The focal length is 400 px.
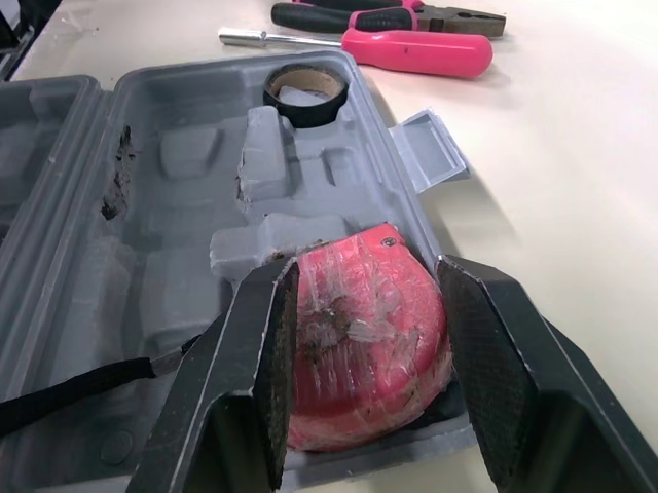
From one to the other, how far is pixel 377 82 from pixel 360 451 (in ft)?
0.66

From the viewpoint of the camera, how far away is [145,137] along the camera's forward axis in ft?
0.61

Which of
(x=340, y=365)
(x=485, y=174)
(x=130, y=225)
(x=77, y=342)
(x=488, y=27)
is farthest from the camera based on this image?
(x=488, y=27)

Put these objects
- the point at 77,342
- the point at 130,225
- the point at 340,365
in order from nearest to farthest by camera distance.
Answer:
the point at 340,365 → the point at 77,342 → the point at 130,225

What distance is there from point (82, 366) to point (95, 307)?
1.9 centimetres

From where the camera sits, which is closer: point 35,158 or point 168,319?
point 168,319

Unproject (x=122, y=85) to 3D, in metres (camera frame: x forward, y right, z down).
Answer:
(0.197, -0.102, -0.079)

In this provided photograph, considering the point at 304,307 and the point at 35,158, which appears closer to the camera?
the point at 304,307

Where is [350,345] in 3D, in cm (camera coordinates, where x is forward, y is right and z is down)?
(9.9, 0.5, 2.4)

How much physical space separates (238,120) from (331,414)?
0.16 m

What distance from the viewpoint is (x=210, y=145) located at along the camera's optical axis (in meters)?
0.19

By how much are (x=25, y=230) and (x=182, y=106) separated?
0.335 ft

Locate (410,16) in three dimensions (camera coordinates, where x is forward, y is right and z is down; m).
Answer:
(0.257, 0.052, -0.147)

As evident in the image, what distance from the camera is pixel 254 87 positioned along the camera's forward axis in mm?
215

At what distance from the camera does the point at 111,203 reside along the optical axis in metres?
0.15

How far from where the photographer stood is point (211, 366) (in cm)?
6.1

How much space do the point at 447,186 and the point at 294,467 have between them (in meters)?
0.13

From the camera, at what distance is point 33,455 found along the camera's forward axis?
0.321 feet

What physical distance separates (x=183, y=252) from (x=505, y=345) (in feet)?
0.39

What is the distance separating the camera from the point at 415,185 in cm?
15.3

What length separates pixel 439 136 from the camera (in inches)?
6.32

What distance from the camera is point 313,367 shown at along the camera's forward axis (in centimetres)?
9.7

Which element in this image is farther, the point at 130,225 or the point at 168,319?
the point at 130,225
